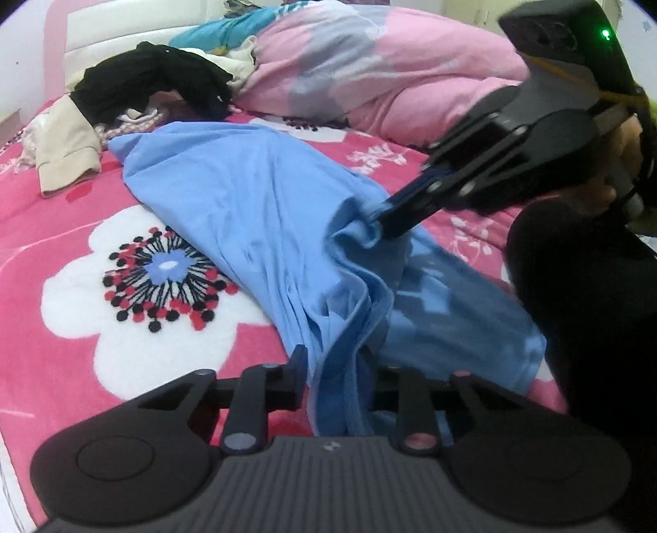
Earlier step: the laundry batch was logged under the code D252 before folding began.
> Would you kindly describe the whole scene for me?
Two black grippers are at work over a bed, with a piece of fabric being held between the jaws of one of them. Other clothes and a bunched-up quilt lie towards the back of the bed. Part of a person, dressed in dark clothing, is visible on the right.
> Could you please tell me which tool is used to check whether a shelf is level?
A spirit level.
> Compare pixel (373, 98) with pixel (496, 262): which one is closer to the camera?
pixel (496, 262)
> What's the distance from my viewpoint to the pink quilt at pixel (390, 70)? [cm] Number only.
39.1
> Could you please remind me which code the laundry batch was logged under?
The laundry batch was logged under the code D252.
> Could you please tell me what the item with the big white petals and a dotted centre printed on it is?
It is a bed covering, such as a sheet or blanket, with a large flower print.
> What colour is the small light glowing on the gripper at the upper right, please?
The small light is green.
